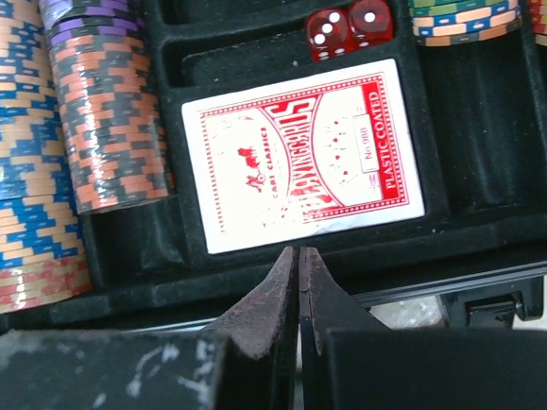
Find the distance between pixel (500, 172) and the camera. approx. 16.5 cm
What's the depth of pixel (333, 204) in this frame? approx. 16.3 cm
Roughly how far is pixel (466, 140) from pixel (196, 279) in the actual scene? approx. 12.7 cm
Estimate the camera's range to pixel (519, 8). approx. 14.0 cm
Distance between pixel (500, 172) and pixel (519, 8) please approx. 6.4 cm
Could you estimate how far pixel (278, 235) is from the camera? approx. 16.8 cm
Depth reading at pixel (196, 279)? approx. 16.6 cm
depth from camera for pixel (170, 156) approx. 17.7 cm
